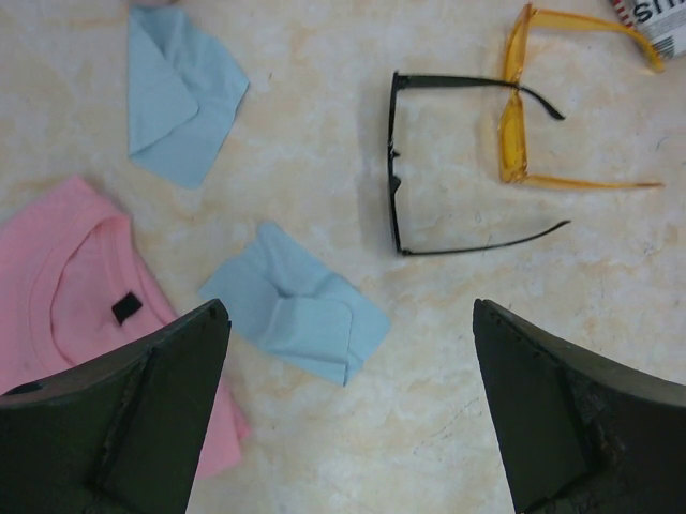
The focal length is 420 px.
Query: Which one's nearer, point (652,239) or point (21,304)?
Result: point (21,304)
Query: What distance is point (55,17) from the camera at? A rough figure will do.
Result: 36 centimeters
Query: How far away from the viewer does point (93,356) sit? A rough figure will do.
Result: 30 centimeters
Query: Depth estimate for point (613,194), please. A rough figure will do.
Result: 37 centimeters
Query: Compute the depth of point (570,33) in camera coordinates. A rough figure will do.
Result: 38 centimeters
